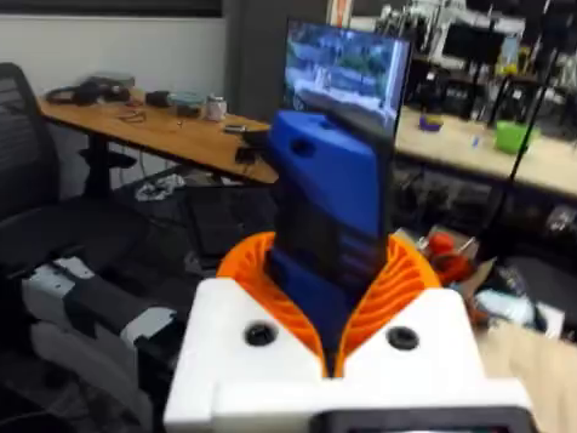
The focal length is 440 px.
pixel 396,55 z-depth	1.29 meters.
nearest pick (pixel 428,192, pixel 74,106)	Pixel 74,106.
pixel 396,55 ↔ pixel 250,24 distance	1.79 meters.
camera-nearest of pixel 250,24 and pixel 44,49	Pixel 44,49.
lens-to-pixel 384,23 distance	3.93 meters.
